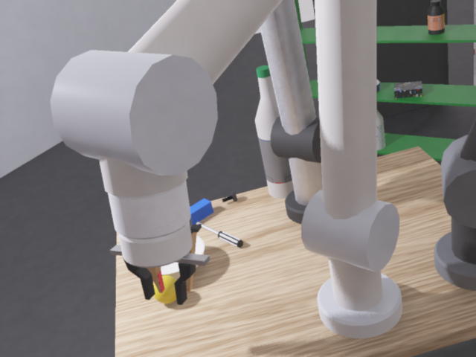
Query: In this picture, how far from the camera is the bottle near (264, 124)?
Result: About 1.24m.
Query: Please compare the block near (201, 210) and the ball near (168, 292) and say which is nearer to the camera.
Result: The ball, by the look of it.
Query: How far does the camera sit from the spot at (216, 139)?
Result: Around 3.59m.
Query: What's the range from the camera to the spot at (221, 192)?
Result: 3.00m or so.
Query: Is distance camera to the spot at (56, 67) smaller than 5.5m?
Result: Yes
Query: what is distance of the screwdriver near (224, 236) to the camera
Result: It's 1.20m away.
Query: The spot at (47, 165) vs the spot at (171, 285): how much deeper into the scene is the first?
Result: 2.70m.
